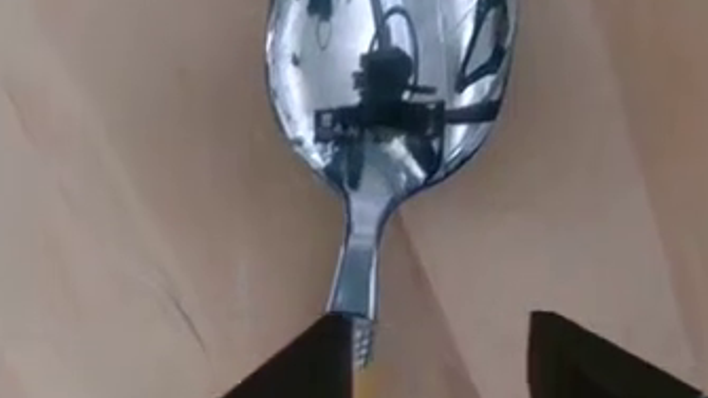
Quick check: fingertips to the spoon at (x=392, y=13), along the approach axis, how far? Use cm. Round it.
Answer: Approx. 2 centimeters.
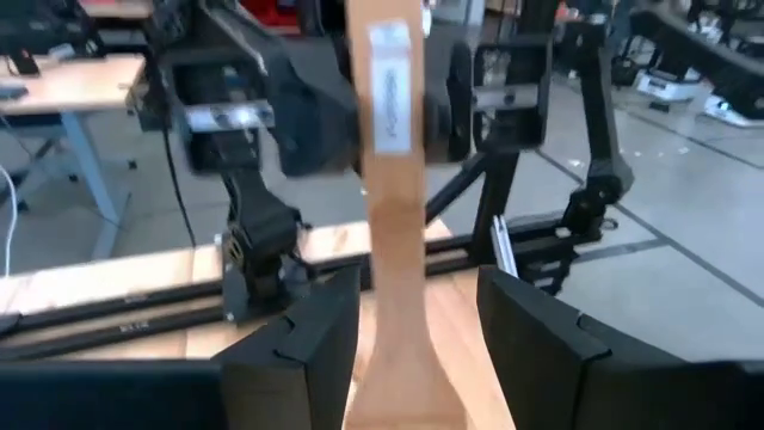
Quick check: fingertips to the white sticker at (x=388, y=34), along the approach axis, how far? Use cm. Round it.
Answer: Approx. 3 centimeters.
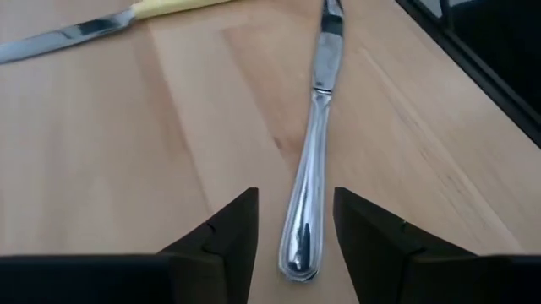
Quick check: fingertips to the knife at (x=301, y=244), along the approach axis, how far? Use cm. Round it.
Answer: Approx. 1 centimeter.
